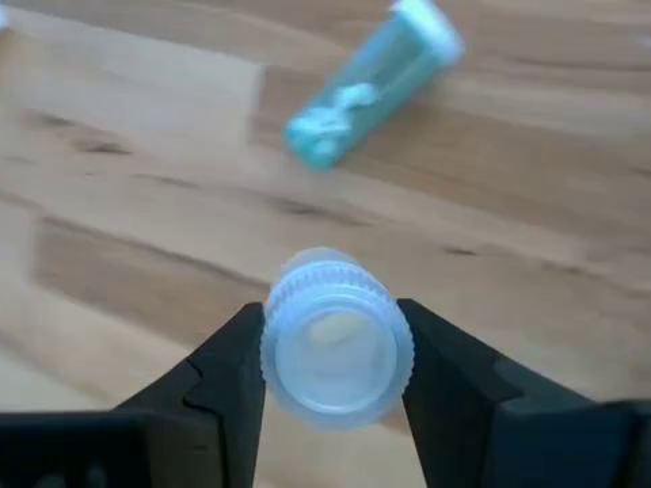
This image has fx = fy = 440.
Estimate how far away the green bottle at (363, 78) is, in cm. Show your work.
Physical size ≈ 2.5 cm
Opposite edges: (348, 60), (392, 111)
Apparent size = √((392 − 348)² + (111 − 60)²) = 67 px
Depth = focal length × physical size ÷ apparent size = 440 × 2.5 ÷ 67 = 16.4 cm
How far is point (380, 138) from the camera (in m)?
0.17
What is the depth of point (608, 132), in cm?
15.2
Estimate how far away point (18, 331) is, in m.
0.24
